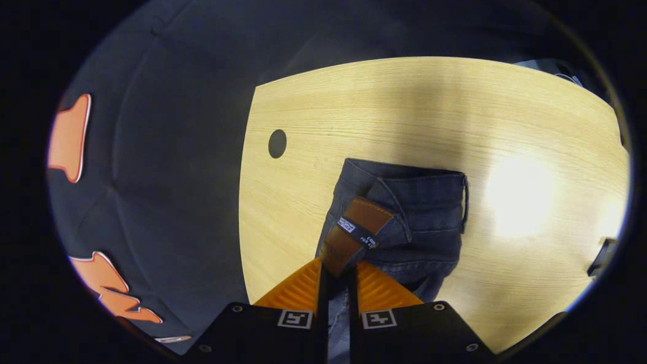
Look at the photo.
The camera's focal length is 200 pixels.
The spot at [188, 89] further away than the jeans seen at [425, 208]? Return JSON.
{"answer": true}
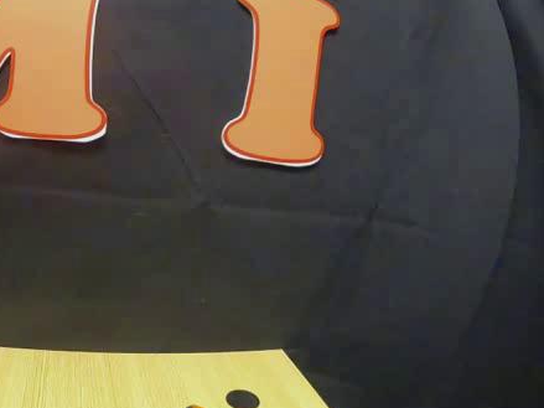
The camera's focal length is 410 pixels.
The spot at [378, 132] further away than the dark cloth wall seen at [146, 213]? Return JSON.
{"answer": true}
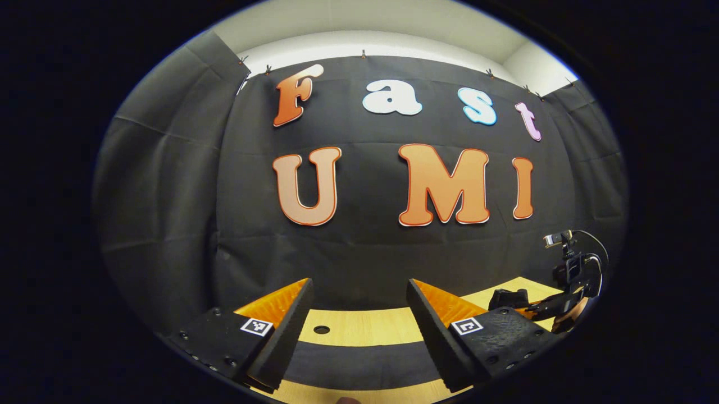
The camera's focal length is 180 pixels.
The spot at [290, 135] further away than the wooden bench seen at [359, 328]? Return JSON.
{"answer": true}
